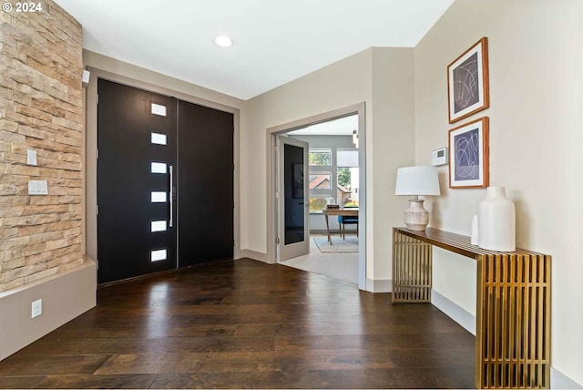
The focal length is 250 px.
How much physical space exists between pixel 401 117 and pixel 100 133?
11.3 ft

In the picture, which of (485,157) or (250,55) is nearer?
(485,157)

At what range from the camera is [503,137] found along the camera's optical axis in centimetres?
170

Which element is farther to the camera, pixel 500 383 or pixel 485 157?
pixel 485 157

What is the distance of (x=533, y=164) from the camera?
1482 millimetres

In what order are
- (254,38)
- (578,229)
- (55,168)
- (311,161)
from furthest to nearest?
(311,161) > (254,38) > (55,168) > (578,229)

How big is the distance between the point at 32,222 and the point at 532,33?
3.66 meters

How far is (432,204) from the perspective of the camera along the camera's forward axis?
2.57 metres

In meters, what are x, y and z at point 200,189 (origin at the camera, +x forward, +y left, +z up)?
(3.90, 1.39, 0.09)

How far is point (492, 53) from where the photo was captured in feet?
5.90

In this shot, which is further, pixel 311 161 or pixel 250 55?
pixel 311 161

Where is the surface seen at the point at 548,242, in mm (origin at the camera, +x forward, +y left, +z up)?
(1394, -1409, -262)

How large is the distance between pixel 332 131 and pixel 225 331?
591 centimetres

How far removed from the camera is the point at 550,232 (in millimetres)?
1381

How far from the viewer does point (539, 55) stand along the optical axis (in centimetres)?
144

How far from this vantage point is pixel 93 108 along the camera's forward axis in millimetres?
2896

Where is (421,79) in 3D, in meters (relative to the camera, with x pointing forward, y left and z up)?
(2.70, -1.38, 1.22)

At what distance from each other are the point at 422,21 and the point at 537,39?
48.3 inches

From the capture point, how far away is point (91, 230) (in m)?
2.86

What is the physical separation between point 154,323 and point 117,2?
2749mm

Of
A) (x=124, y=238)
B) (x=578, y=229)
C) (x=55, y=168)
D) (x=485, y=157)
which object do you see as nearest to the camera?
(x=578, y=229)

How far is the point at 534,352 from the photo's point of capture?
139cm

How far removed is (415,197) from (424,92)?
3.63 ft
